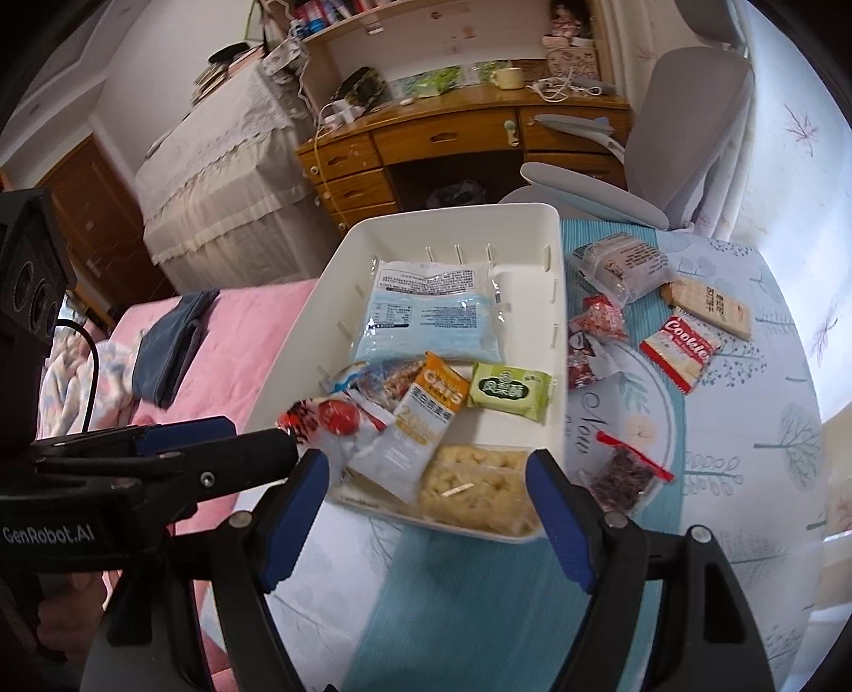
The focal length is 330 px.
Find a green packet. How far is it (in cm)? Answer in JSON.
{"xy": [509, 392], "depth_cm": 27.4}
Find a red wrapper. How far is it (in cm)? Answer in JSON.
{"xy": [597, 330], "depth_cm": 27.9}
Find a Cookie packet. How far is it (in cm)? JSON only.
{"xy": [682, 349], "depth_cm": 24.5}
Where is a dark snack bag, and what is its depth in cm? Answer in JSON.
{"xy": [623, 474], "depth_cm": 20.5}
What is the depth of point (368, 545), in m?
0.250
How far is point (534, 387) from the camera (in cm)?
27.0
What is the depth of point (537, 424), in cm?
26.7
